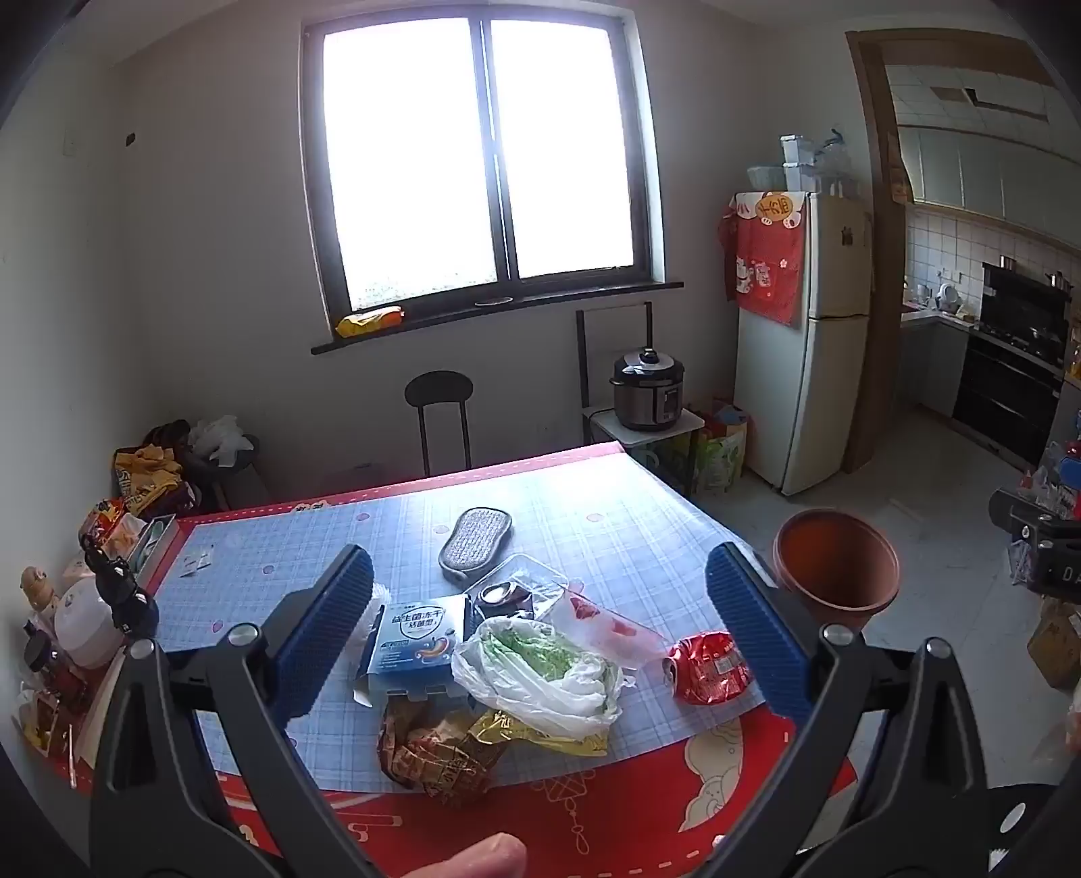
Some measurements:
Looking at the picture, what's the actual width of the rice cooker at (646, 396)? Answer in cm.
roughly 26.9 centimetres
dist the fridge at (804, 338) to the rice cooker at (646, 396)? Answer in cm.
It comes to 71.9 centimetres.
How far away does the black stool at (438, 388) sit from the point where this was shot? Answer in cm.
Its depth is about 139.6 centimetres.
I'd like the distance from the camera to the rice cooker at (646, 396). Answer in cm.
Estimated at 148.2 centimetres.
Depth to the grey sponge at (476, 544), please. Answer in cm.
64.4 centimetres.
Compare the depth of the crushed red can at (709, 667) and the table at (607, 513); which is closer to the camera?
It's the crushed red can.
